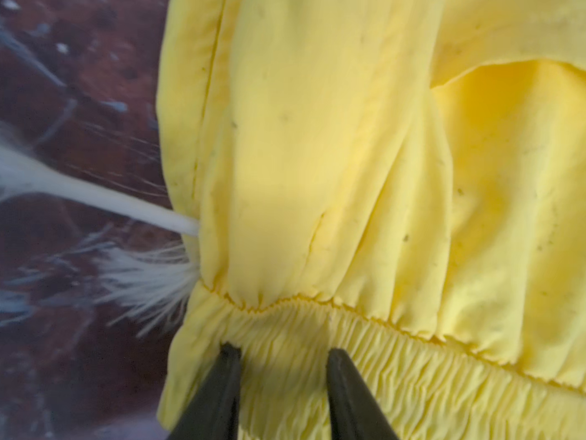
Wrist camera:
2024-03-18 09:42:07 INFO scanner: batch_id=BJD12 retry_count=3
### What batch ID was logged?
The logged batch ID was BJD12.

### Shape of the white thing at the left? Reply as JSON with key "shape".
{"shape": "long and thin with wispy fibres"}

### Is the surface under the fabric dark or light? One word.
Dark

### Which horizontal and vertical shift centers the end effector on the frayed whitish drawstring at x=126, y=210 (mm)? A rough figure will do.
left: 53, then up: 44

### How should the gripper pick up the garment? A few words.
Pinch a fold gently and lift slowly

